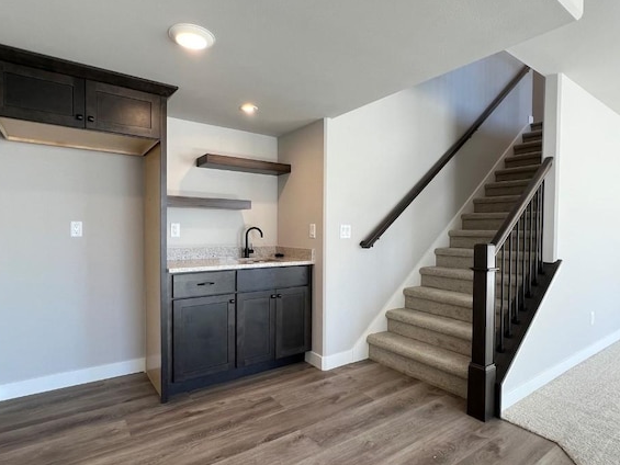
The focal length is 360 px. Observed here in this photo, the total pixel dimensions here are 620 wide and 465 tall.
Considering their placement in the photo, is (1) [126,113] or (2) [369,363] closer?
(1) [126,113]

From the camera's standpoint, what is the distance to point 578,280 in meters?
3.04

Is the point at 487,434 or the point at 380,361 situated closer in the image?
the point at 487,434

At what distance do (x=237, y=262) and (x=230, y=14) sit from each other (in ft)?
6.19

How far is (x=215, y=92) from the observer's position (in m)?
2.48

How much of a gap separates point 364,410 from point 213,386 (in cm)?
117

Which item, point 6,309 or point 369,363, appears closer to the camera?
point 6,309

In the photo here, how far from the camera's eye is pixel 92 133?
7.72ft

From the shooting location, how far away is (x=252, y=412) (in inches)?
91.9

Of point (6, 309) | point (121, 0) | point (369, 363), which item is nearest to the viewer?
point (121, 0)

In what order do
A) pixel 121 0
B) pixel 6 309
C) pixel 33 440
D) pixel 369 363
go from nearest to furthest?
1. pixel 121 0
2. pixel 33 440
3. pixel 6 309
4. pixel 369 363

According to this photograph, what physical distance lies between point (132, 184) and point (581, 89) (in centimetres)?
380

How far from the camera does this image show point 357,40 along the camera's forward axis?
1.81 meters

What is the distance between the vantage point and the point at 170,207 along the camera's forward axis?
2993 mm

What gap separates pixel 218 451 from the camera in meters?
1.93

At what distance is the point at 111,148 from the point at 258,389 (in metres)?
2.16

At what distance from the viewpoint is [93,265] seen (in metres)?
2.76

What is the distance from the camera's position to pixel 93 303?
276 centimetres

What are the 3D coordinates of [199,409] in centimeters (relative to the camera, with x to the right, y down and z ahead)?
(-75, 119, 238)

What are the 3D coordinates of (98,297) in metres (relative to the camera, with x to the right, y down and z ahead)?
(-1.66, 0.51, 2.78)

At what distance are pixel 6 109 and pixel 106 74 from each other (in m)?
0.56

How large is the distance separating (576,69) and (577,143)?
58 centimetres

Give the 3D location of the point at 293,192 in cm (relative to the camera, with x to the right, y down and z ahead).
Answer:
(-16, -37, 337)
